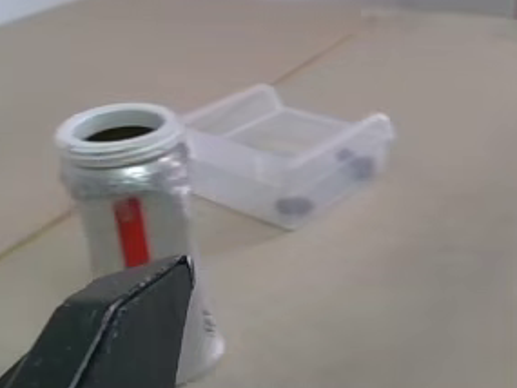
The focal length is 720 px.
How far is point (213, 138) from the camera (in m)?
0.391
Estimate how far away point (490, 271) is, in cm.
35.4
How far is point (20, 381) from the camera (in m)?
0.067
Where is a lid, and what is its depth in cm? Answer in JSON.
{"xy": [113, 136], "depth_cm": 26.8}
